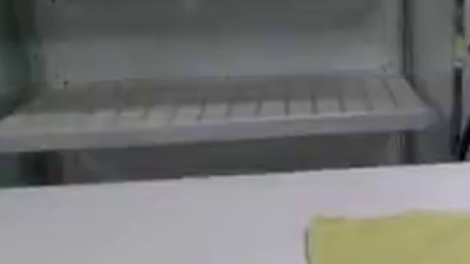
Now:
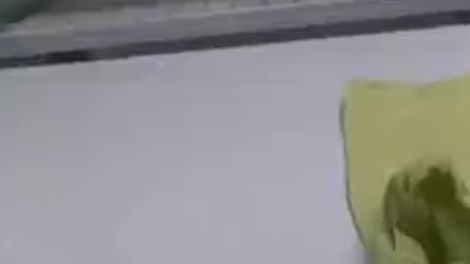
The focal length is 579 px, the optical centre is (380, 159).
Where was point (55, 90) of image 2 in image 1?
[52, 212]
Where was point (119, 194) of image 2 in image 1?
out of view
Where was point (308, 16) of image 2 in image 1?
[268, 128]
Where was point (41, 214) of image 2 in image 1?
out of view
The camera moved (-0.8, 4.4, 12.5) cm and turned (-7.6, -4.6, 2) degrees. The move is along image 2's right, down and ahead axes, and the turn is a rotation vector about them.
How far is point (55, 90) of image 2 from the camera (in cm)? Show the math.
Same point in image 1: (52, 212)
Lens distortion: small
Without the rotation = (52, 212) rotated by (7.6, 4.6, -2) degrees = (113, 145)
Parallax in x = 113 - 55 = 58 px
Pixels from centre = 113 - 380 = -267 px
Depth = (focal length * move right - pixels from centre * move ahead) / parallax = (579 * (-0.8) - (-267) * 12.5) / 58 = (-463.2 - (-3337.5)) / 58 = 2874.3 / 58 = 49.6 cm
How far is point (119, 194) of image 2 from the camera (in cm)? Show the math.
Same point in image 1: out of view, so can't triangulate
Depth by eye ≈ 33.2 cm
